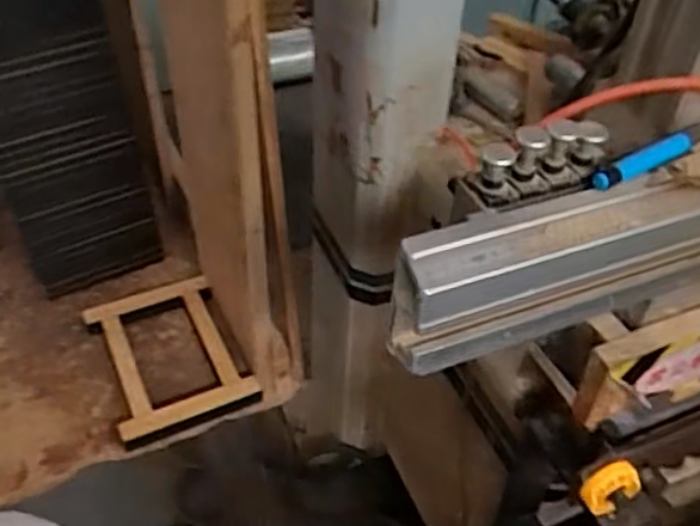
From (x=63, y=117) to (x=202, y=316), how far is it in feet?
1.157

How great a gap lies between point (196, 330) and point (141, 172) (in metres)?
0.260

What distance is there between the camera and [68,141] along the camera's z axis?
3.360ft

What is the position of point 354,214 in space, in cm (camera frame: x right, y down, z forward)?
(0.8, -8.5, 126.0)

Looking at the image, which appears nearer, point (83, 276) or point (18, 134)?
point (18, 134)

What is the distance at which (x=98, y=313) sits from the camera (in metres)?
1.097

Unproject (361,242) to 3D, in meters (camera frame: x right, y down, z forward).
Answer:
(0.021, -0.038, 1.289)

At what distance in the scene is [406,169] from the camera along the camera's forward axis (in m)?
1.145

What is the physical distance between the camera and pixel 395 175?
1.148m

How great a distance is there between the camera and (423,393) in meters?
1.544

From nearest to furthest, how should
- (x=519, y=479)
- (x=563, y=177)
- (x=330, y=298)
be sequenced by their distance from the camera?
(x=563, y=177)
(x=519, y=479)
(x=330, y=298)

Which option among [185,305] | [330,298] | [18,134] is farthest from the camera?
[330,298]

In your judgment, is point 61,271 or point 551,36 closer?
point 61,271

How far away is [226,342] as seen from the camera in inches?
42.12

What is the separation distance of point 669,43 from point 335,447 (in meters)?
1.445

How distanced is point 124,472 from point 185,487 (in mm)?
146

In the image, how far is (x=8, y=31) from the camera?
988 millimetres

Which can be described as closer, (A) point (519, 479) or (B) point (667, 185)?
(B) point (667, 185)

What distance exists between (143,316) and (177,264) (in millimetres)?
161

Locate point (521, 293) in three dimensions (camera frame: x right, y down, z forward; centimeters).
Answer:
(9.7, 1.7, 40.4)

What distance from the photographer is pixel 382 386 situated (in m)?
1.598

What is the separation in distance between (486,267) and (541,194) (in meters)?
0.061

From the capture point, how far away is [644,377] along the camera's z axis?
55.5 centimetres
